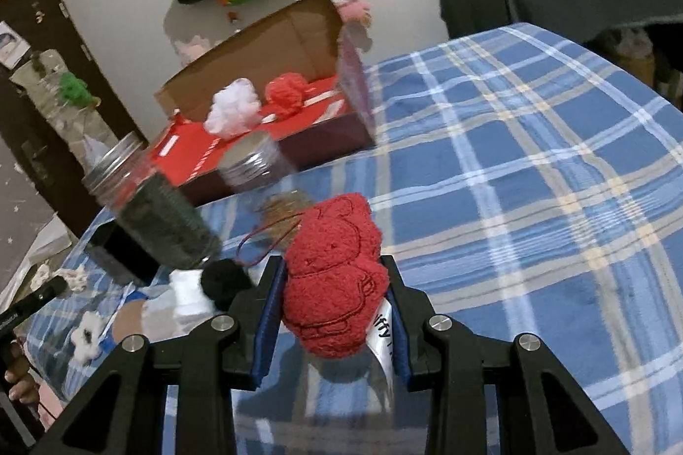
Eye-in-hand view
Input: Treated as a south-up map, would the metal lid lie to the north of the red plush bear?
Output: no
Input: Flicking between left and right images of a stereo camera here, which would appear to jump more: the red plush bear or the metal lid?
Output: the red plush bear
